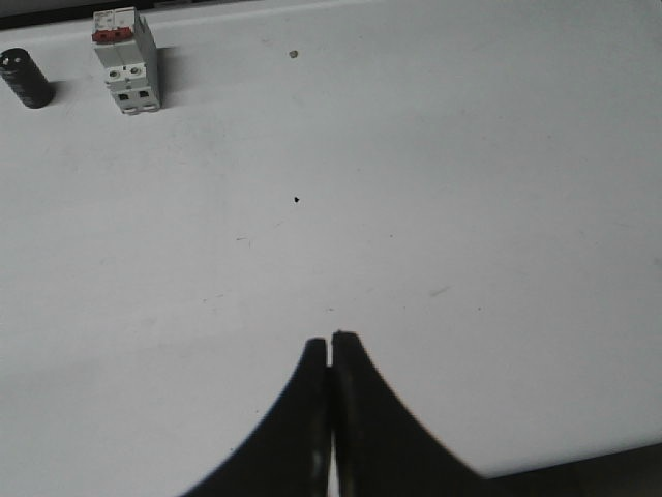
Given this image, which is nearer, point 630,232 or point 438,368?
point 438,368

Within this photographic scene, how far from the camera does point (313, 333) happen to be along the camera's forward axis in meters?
0.374

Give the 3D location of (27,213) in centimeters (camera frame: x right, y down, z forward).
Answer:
(-24.9, -1.9, 42.6)

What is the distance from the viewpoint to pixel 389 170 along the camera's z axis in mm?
439

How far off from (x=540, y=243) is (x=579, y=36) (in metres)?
0.242

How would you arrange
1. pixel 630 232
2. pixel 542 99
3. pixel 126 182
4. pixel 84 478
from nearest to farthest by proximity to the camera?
pixel 84 478
pixel 630 232
pixel 126 182
pixel 542 99

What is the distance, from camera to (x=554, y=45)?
50.2 centimetres

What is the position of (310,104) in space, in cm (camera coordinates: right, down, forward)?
(-1.6, -12.3, 47.4)

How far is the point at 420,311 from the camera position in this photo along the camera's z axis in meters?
0.380

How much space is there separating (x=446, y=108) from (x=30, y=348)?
393 mm

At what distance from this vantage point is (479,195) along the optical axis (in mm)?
426

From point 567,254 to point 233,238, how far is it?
26.3 centimetres

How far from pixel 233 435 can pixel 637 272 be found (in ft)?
1.052

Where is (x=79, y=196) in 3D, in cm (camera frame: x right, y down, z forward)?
(-20.9, -3.4, 43.3)

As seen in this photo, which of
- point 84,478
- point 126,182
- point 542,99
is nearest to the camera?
point 84,478

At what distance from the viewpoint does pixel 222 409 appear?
351 mm

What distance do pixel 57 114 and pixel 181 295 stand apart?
225 mm

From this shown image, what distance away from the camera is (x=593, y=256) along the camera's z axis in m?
0.398

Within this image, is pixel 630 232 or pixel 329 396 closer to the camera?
pixel 329 396

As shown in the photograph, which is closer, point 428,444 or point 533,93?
point 428,444

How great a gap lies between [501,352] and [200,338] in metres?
0.217

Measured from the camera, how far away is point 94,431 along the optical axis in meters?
0.346

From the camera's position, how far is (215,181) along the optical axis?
437 mm
